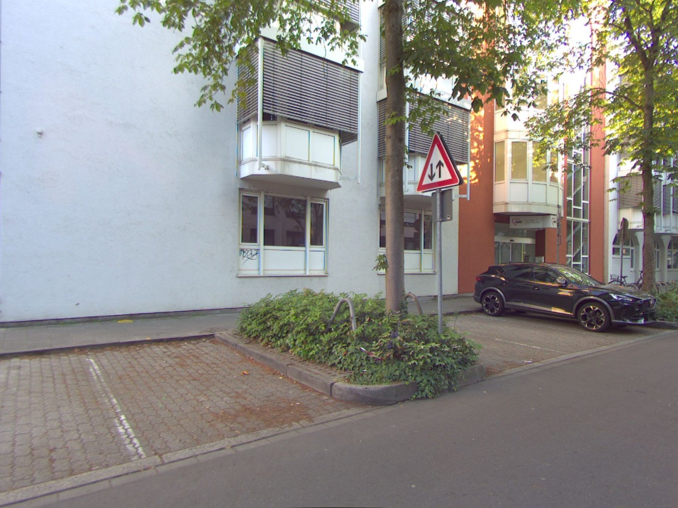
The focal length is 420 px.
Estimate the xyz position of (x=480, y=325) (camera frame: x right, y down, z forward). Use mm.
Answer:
(3281, 1597, 9657)

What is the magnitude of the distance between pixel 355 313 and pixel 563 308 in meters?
6.93

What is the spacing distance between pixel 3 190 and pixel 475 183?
15.0 metres

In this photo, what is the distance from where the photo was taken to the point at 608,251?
79.1 feet

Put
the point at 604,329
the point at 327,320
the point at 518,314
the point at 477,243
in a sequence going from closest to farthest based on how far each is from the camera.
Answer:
the point at 327,320 < the point at 604,329 < the point at 518,314 < the point at 477,243

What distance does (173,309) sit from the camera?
9.55 metres

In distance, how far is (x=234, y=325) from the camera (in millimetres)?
7577

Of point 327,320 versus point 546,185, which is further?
point 546,185

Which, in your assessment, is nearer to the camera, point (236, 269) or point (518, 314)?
point (236, 269)

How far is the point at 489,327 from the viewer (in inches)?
371

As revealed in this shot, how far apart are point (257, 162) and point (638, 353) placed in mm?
8165

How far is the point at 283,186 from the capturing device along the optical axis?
442 inches

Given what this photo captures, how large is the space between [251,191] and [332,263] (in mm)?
3092

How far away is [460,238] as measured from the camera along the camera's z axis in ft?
53.3

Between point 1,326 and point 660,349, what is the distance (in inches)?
467

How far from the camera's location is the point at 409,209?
14.2m

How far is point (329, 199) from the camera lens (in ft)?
39.8

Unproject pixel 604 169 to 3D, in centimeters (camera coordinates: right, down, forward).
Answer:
(1503, -462, 2375)

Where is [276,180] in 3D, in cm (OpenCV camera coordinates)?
(-168, -187, 1110)

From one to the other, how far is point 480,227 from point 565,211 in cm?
1153

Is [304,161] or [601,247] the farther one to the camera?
[601,247]

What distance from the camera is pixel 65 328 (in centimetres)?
759

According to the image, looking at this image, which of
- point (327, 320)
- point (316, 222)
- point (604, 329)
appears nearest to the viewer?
point (327, 320)
